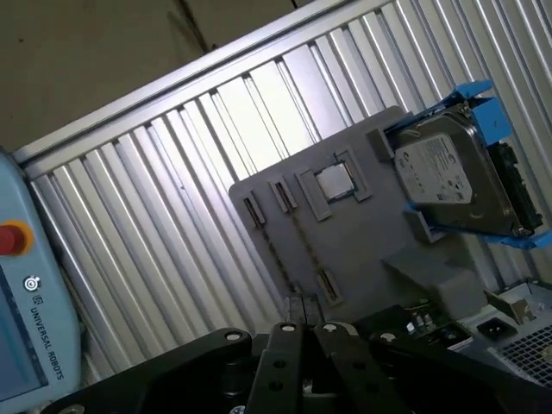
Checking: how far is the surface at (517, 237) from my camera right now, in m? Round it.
0.23 m
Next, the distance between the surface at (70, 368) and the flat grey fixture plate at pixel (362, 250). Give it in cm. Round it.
33 cm
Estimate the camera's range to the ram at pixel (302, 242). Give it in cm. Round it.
37 cm
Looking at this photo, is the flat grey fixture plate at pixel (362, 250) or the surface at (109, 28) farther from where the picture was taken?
The surface at (109, 28)
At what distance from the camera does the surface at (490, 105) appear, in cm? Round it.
21 cm
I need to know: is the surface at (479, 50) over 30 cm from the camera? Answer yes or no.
Yes
